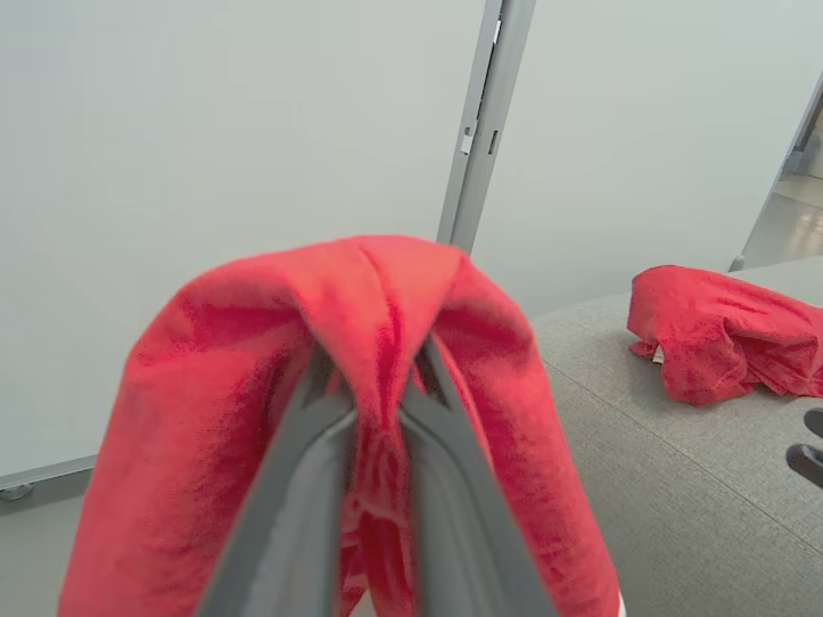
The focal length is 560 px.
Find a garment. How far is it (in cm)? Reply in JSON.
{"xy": [739, 337], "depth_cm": 48.3}
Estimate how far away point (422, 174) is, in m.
0.759
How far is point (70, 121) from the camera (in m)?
0.507
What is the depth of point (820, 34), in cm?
115.9
